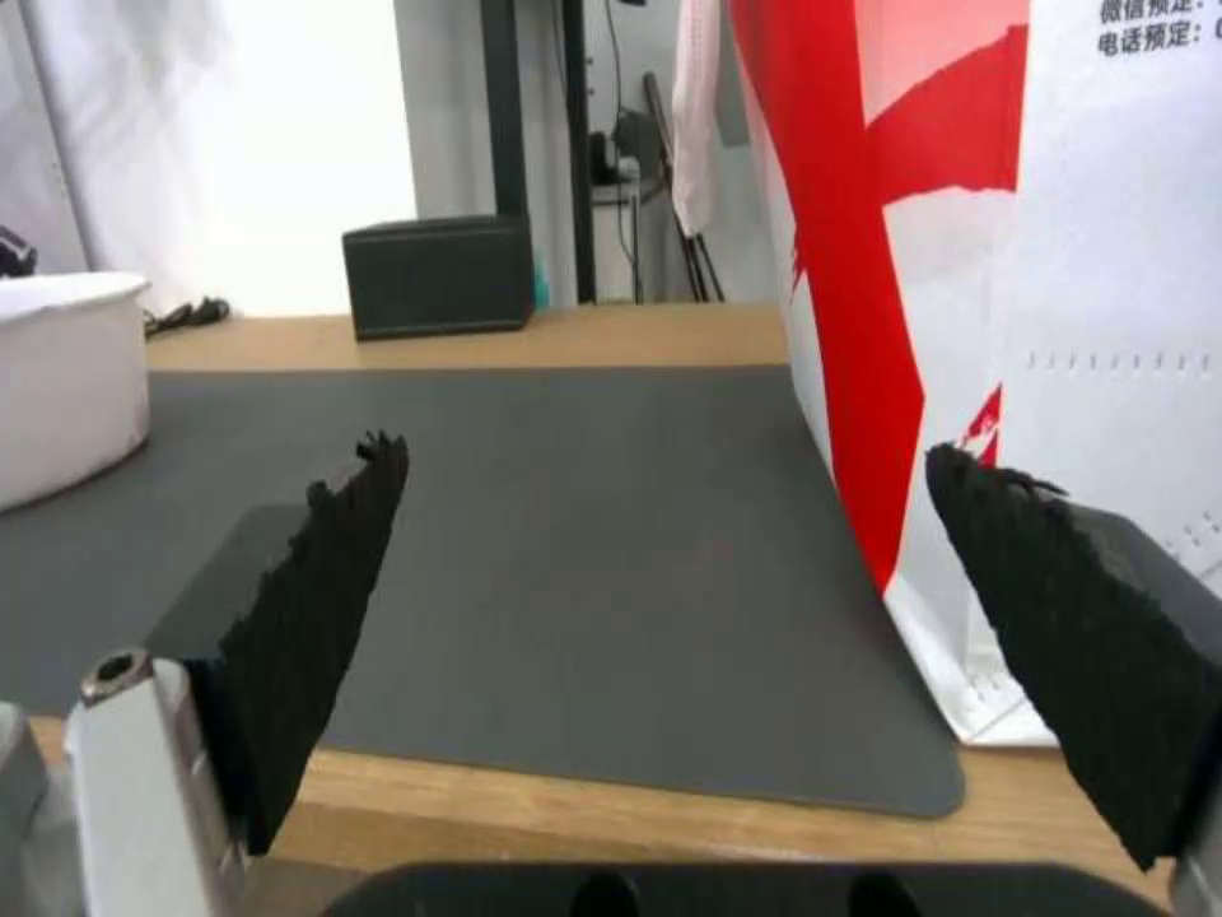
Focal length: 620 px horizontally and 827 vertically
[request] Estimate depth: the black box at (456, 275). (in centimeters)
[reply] 71.9 centimeters
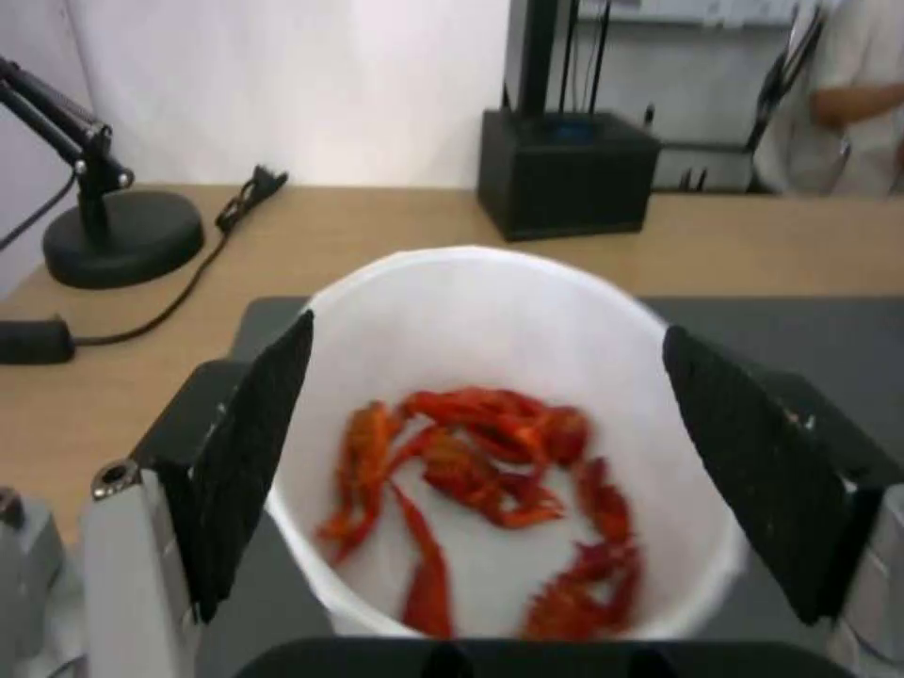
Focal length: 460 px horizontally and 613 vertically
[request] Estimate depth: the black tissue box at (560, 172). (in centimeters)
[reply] 55.1 centimeters
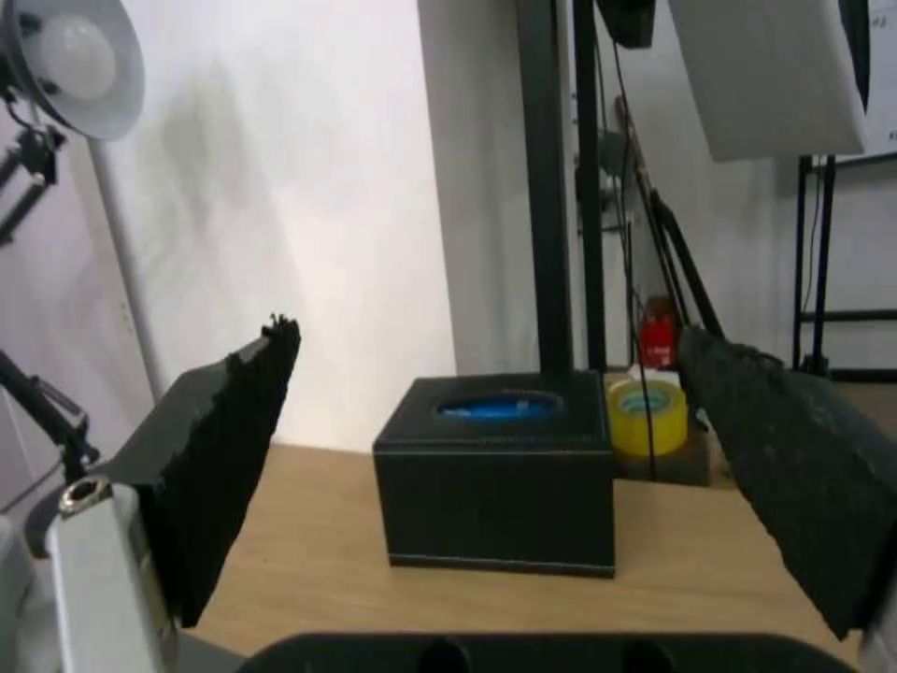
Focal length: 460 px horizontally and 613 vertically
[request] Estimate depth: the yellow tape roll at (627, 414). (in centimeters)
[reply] 73.0 centimeters
